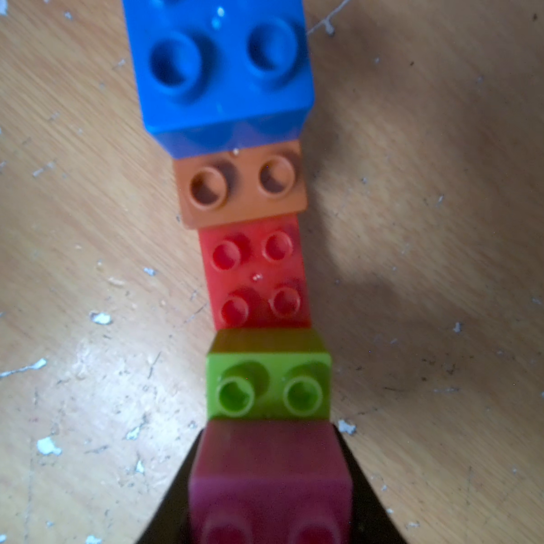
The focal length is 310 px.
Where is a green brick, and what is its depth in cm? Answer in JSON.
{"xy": [269, 367], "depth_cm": 7.7}
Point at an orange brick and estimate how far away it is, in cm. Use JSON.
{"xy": [248, 186], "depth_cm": 8.4}
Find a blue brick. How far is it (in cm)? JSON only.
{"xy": [208, 74], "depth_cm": 6.5}
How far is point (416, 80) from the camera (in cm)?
11.1
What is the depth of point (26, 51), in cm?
10.7
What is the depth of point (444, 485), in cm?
12.6
